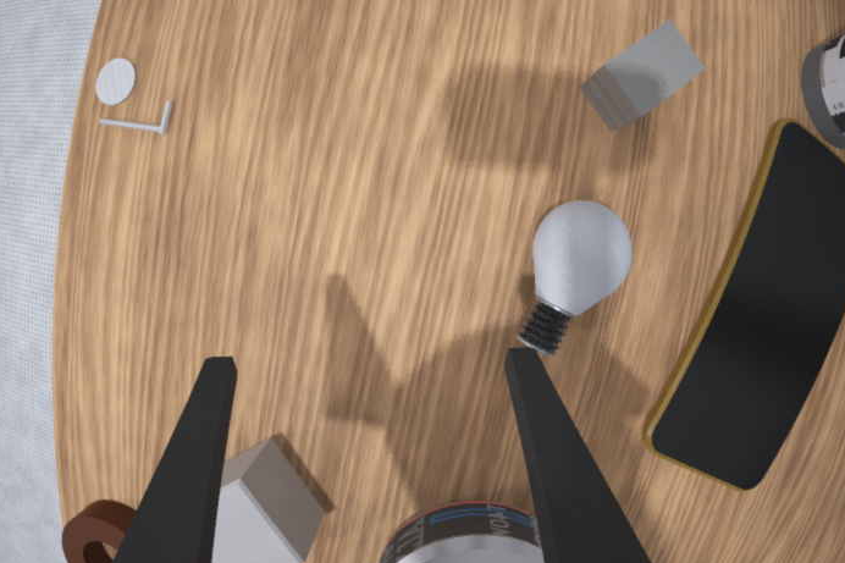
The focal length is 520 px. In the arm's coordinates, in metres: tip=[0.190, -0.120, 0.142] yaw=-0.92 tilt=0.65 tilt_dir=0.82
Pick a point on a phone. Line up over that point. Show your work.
Phone: at (767, 314)
Where the gripper would land, going straight down: (395, 307)
Gap right in the picture ≈ 0.162 m
Gap up in the picture ≈ -0.004 m
Picture right, in the arm's axes = (cos(yaw), sin(yaw)) = (cos(-0.92), sin(-0.92)) = (0.606, -0.796)
Picture up, in the arm's axes = (-sin(yaw), cos(yaw)) = (0.796, 0.606)
Move = gap right × picture right + gap up × picture up = 0.162 × (0.606, -0.796) + (-0.004) × (0.796, 0.606) = (0.095, -0.131) m
Target = tip + move = (0.190, -0.120) + (0.095, -0.131) = (0.285, -0.251) m
Distance to move = √(0.095² + (-0.131)²) = 0.162 m
Lined up before the move (within 0.02 m)? 0.162 ≥ 0.02, so no
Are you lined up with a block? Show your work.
Block: at (641, 76)
Where the gripper would land, going straight down: (395, 307)
Gap right in the picture ≈ 0.090 m
Gap up in the picture ≈ 0.084 m
Picture right, in the arm's axes = (cos(yaw), sin(yaw)) = (cos(-0.92), sin(-0.92)) = (0.606, -0.796)
Picture up, in the arm's axes = (-sin(yaw), cos(yaw)) = (0.796, 0.606)
Move = gap right × picture right + gap up × picture up = 0.090 × (0.606, -0.796) + 0.084 × (0.796, 0.606) = (0.121, -0.021) m
Target = tip + move = (0.190, -0.120) + (0.121, -0.021) = (0.311, -0.141) m
Distance to move = √(0.121² + (-0.021)²) = 0.123 m
Lined up (within 0.02 m)? 0.123 ≥ 0.02, so no
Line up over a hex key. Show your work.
Hex key: at (139, 125)
Where the gripper would land, going straight down: (395, 307)
Gap right in the picture ≈ -0.108 m
Gap up in the picture ≈ 0.081 m
Picture right, in the arm's axes = (cos(yaw), sin(yaw)) = (cos(-0.92), sin(-0.92)) = (0.606, -0.796)
Picture up, in the arm's axes = (-sin(yaw), cos(yaw)) = (0.796, 0.606)
Move = gap right × picture right + gap up × picture up = -0.108 × (0.606, -0.796) + 0.081 × (0.796, 0.606) = (-0.001, 0.135) m
Target = tip + move = (0.190, -0.120) + (-0.001, 0.135) = (0.189, 0.015) m
Distance to move = √((-0.001)² + 0.135²) = 0.135 m
Lined up before the move (within 0.02 m)? 0.135 ≥ 0.02, so no
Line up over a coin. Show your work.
Coin: at (116, 82)
Where the gripper would land, going straight down: (395, 307)
Gap right in the picture ≈ -0.122 m
Gap up in the picture ≈ 0.103 m
Picture right, in the arm's axes = (cos(yaw), sin(yaw)) = (cos(-0.92), sin(-0.92)) = (0.606, -0.796)
Picture up, in the arm's axes = (-sin(yaw), cos(yaw)) = (0.796, 0.606)
Move = gap right × picture right + gap up × picture up = -0.122 × (0.606, -0.796) + 0.103 × (0.796, 0.606) = (0.008, 0.160) m
Target = tip + move = (0.190, -0.120) + (0.008, 0.160) = (0.198, 0.040) m
Distance to move = √(0.008² + 0.160²) = 0.160 m
Lined up before the move (within 0.02 m)? 0.160 ≥ 0.02, so no
